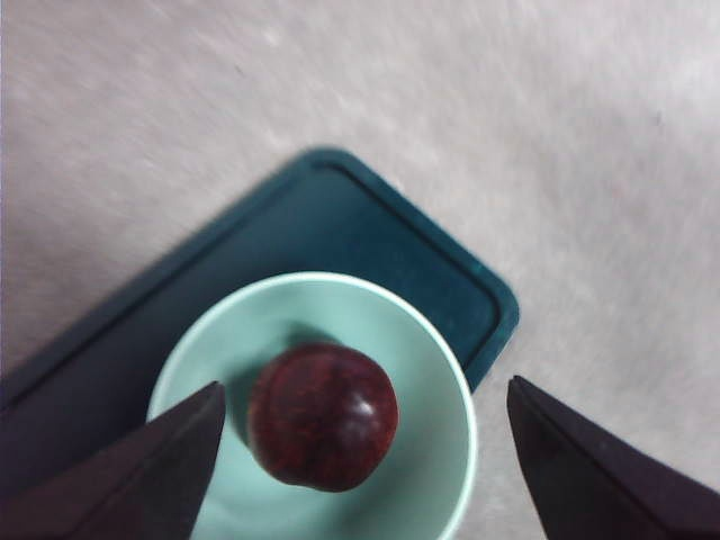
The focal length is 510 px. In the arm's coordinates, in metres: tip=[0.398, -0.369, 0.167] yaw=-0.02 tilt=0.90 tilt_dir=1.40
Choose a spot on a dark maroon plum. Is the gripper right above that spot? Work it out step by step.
Dark maroon plum: pixel (324, 415)
Spot straight below the gripper: (333, 456)
Error right in the image ~ -0.004 m
Error up in the image ~ 0.014 m
Image right, in the arm's axes = (cos(yaw), sin(yaw)) = (cos(-0.02), sin(-0.02)) = (1.000, -0.020)
Image up, in the arm's axes = (-sin(yaw), cos(yaw)) = (0.020, 1.000)
Move = error right * image right + error up * image up = -0.004 * (1.000, -0.020) + 0.014 * (0.020, 1.000) = (-0.004, 0.014) m
New position = tip + move = (0.398, -0.369) + (-0.004, 0.014) = (0.394, -0.355) m
Distance to move = sqrt((-0.004)**2 + 0.014**2) = 0.015 m
Lined up (within 0.02 m)? 0.015 < 0.02, so yes
